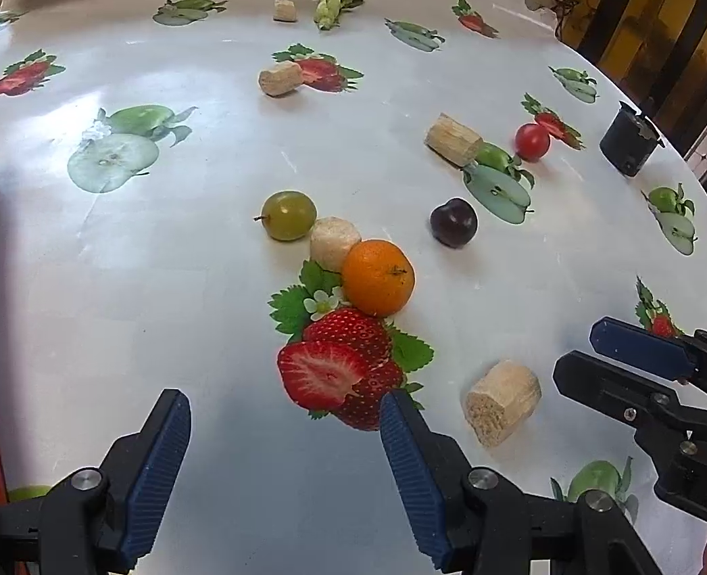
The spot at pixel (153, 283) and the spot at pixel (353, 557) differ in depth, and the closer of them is the spot at pixel (353, 557).
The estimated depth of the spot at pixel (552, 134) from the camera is 0.380 m.
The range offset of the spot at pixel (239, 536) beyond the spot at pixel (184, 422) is 0.030 m.
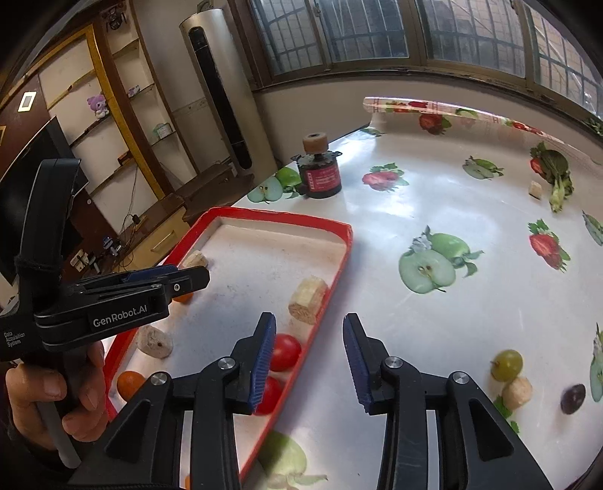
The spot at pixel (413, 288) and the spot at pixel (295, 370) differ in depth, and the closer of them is the spot at pixel (295, 370).
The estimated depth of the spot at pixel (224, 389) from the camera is 0.065 m.
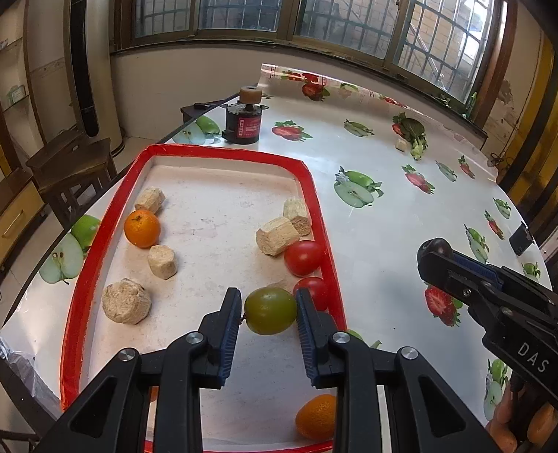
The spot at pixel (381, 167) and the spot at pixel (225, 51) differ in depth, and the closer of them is the spot at pixel (381, 167).
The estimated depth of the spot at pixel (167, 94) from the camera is 1.352 m.
